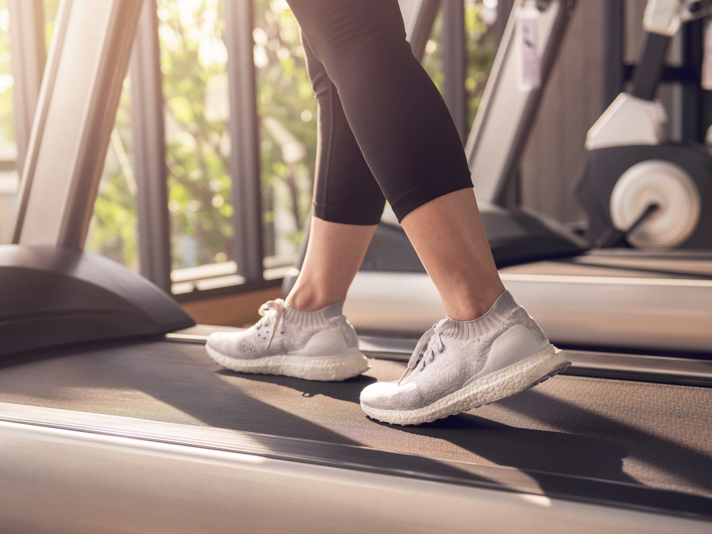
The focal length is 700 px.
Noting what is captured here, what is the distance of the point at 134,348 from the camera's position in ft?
4.71

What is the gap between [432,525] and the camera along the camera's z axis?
66 cm

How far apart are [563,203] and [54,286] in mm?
4737

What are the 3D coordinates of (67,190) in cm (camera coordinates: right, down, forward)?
(-68, -18, 164)

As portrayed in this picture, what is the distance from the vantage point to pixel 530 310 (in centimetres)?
176

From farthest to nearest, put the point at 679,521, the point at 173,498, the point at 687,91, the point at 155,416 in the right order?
1. the point at 687,91
2. the point at 155,416
3. the point at 173,498
4. the point at 679,521

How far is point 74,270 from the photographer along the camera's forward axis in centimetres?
153

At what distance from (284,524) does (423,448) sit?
0.56 ft

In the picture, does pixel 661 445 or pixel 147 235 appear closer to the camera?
pixel 661 445

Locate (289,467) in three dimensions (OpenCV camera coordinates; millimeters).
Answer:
(-70, 211, 740)

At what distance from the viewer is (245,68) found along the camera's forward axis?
9.70ft

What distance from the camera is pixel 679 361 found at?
4.11 ft

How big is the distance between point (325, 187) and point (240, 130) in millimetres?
2056

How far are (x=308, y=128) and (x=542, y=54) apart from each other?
1209mm

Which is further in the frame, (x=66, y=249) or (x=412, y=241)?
(x=66, y=249)

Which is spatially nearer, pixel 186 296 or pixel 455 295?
pixel 455 295

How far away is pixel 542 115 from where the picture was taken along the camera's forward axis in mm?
5550

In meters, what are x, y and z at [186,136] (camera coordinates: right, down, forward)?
(-0.71, -0.55, 2.95)

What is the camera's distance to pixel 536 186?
5588mm

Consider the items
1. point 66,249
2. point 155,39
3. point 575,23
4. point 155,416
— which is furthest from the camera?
point 575,23

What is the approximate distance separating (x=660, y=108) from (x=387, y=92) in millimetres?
2912

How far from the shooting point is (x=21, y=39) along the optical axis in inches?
88.1

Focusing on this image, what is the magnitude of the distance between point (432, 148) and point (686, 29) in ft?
12.0
